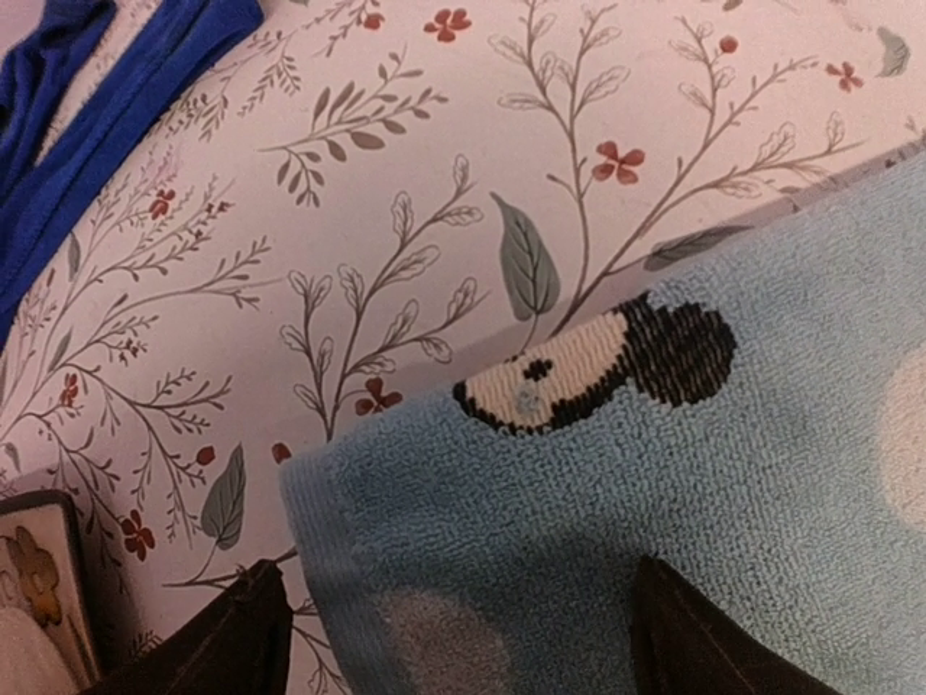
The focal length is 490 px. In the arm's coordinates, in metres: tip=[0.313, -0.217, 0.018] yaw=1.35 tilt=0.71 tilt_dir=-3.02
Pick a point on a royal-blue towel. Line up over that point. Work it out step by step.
Royal-blue towel: pixel (188, 35)
Where the gripper would land: (461, 588)
Offset right in the picture ≈ -0.119 m
Offset up in the picture ≈ 0.192 m
Picture right, in the arm's axes = (cos(yaw), sin(yaw)) = (cos(1.35), sin(1.35)) = (0.219, 0.976)
Picture up, in the arm's axes = (-sin(yaw), cos(yaw)) = (-0.976, 0.219)
Move = offset right × picture right + offset up × picture up = -0.119 × (0.219, 0.976) + 0.192 × (-0.976, 0.219) = (-0.213, -0.074) m
Goal = tip + move = (0.313, -0.217) + (-0.213, -0.074) = (0.100, -0.291) m
Length of the move = √((-0.213)² + (-0.074)²) = 0.225 m
Lined up to begin with (within 0.02 m)? 0.225 ≥ 0.02, so no
